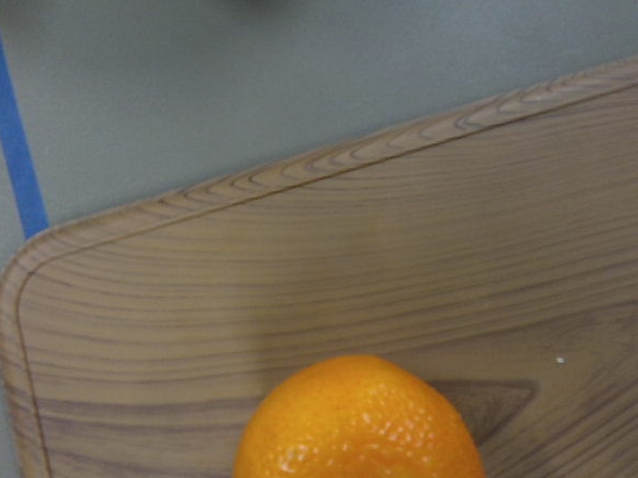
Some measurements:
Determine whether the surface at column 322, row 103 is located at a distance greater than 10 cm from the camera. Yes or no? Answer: yes
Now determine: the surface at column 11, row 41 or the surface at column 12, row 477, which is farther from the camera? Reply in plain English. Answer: That's the surface at column 11, row 41.
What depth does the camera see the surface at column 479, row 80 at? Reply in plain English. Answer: About 21.0 cm from the camera.
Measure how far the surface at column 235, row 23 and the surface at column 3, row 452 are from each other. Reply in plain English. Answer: Somewhere around 19.0 cm.
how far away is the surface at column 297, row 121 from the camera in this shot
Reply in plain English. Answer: Looks like 20.7 cm.
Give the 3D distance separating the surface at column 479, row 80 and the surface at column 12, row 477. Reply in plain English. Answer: Close to 23.6 cm.
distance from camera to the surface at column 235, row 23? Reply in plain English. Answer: I'd estimate 21.5 cm.
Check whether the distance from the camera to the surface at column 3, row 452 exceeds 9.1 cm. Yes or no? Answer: yes
